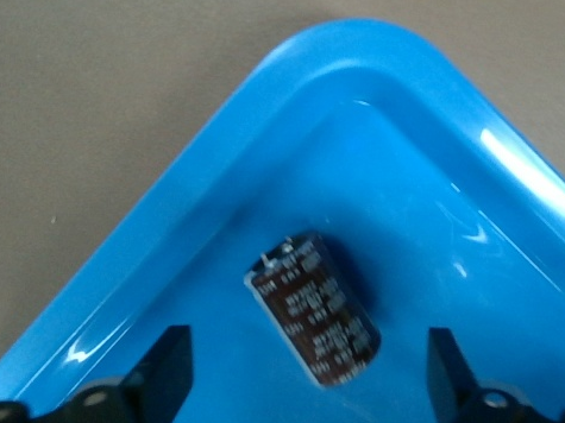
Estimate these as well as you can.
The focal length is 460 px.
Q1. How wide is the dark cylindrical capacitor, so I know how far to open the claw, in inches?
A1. 1.0 inches

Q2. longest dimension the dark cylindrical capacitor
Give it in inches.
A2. 1.9 inches

